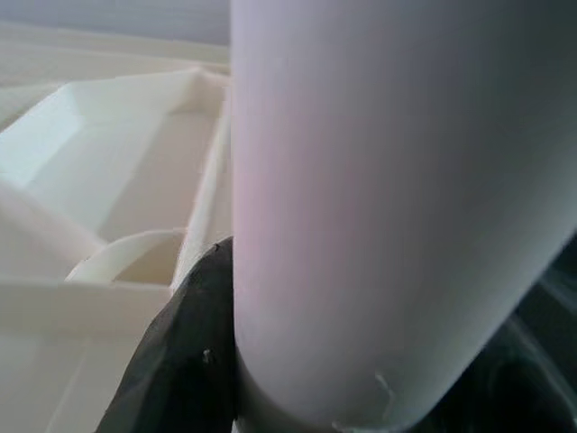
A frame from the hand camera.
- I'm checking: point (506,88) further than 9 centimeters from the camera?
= No
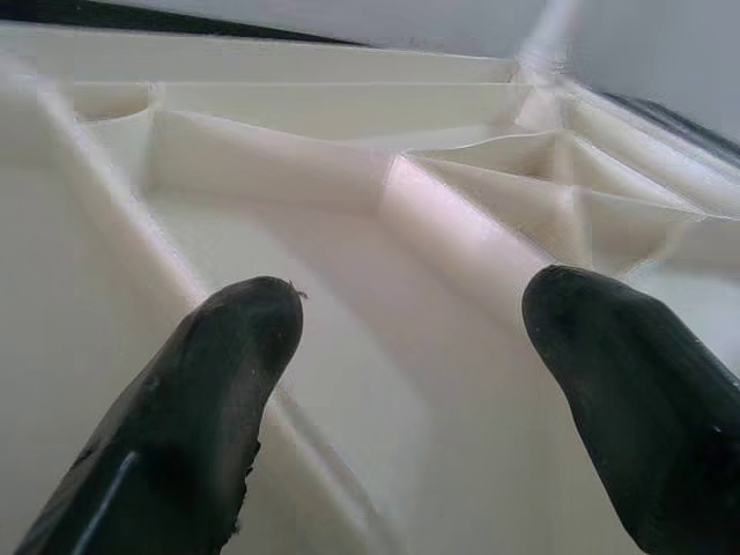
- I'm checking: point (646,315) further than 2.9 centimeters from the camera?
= Yes
